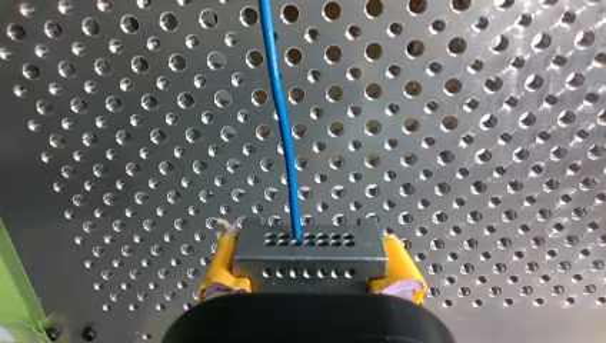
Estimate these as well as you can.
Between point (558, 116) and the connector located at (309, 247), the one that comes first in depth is the connector located at (309, 247).
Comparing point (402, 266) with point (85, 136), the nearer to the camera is point (402, 266).
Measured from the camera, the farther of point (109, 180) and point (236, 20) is point (109, 180).
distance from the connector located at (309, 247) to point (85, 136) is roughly 7.1 inches
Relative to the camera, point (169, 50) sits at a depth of 8.6 inches.
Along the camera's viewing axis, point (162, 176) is 10.1 inches out.
